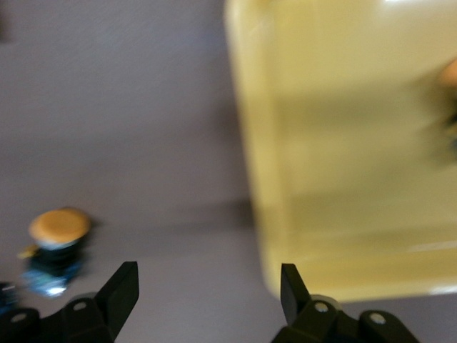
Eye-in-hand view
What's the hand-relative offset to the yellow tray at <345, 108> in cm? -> Right by 9.9 cm, up by 10.2 cm and forward by 5.8 cm.
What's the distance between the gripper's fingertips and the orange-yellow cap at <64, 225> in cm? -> About 16.1 cm.
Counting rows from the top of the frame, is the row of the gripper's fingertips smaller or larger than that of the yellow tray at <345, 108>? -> Larger.
